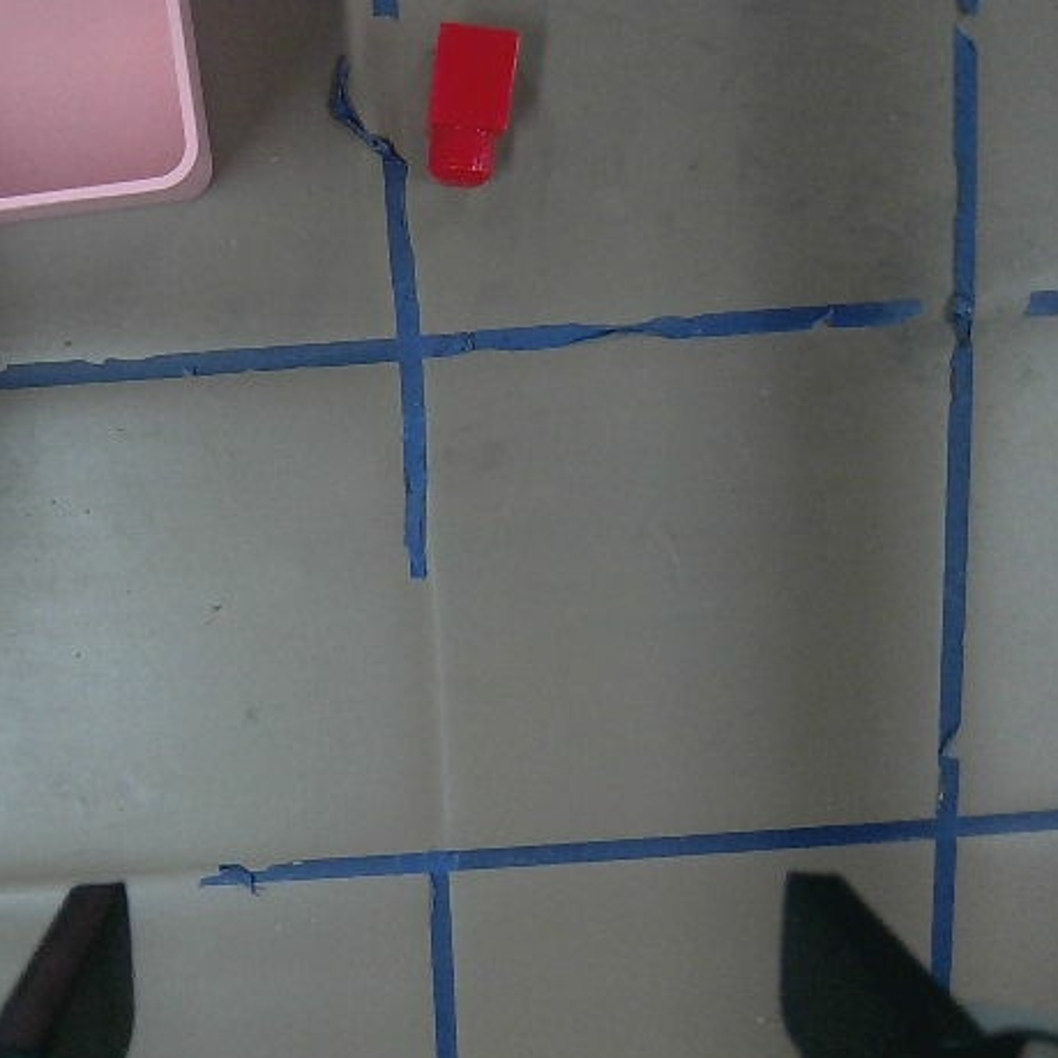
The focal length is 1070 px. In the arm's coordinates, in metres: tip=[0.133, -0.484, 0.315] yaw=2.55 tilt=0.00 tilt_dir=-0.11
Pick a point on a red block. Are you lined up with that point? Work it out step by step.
Red block: at (469, 100)
Spot straight below the gripper: (403, 564)
Gap right in the image: about 0.028 m
Gap up in the image: about 0.188 m
Image right, in the arm's axes = (cos(yaw), sin(yaw)) = (cos(2.55), sin(2.55)) = (-0.830, 0.558)
Image up, in the arm's axes = (-sin(yaw), cos(yaw)) = (-0.558, -0.830)
Move = gap right * image right + gap up * image up = 0.028 * (-0.830, 0.558) + 0.188 * (-0.558, -0.830) = (-0.128, -0.140) m
Target = tip + move = (0.133, -0.484) + (-0.128, -0.140) = (0.005, -0.624) m
Length of the move = sqrt((-0.128)^2 + (-0.140)^2) = 0.190 m
Lined up (within 0.02 m)? 0.190 >= 0.02, so no
